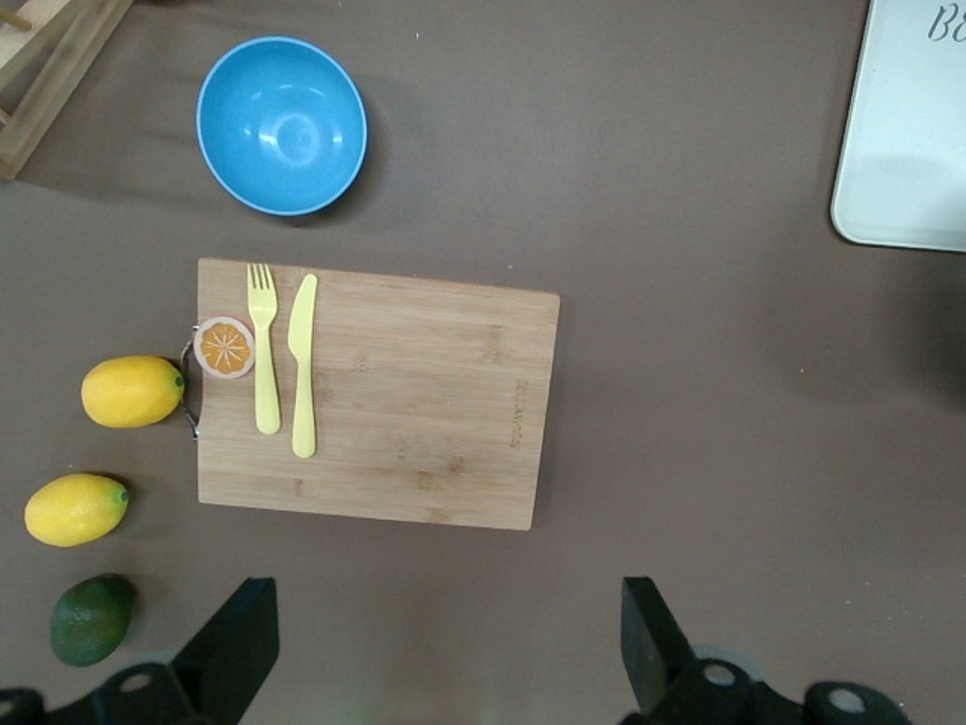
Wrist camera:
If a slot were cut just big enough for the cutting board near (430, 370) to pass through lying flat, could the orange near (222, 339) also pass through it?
yes
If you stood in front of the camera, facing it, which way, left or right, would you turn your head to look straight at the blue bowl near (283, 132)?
right
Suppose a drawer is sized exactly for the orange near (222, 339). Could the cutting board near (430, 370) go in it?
no
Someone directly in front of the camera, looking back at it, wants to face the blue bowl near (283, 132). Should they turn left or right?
right
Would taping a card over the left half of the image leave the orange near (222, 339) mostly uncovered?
no
